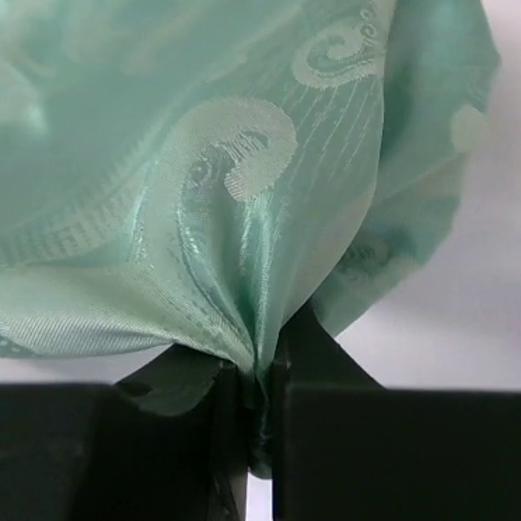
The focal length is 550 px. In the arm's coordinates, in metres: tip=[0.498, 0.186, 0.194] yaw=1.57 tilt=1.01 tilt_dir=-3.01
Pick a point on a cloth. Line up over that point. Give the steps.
Cloth: at (156, 62)
Spot straight below the gripper: (269, 286)
Error right in the image ≈ -0.096 m
Error up in the image ≈ 0.120 m
Image right, in the arm's axes = (cos(yaw), sin(yaw)) = (cos(1.57), sin(1.57)) = (0.001, 1.000)
Image up, in the arm's axes = (-sin(yaw), cos(yaw)) = (-1.000, 0.001)
Move = error right × image right + error up × image up = -0.096 × (0.001, 1.000) + 0.120 × (-1.000, 0.001) = (-0.120, -0.096) m
Target = tip + move = (0.498, 0.186) + (-0.120, -0.096) = (0.378, 0.090) m
Length of the move = √((-0.120)² + (-0.096)²) = 0.154 m
Lined up to begin with (within 0.02 m)? 0.154 ≥ 0.02, so no
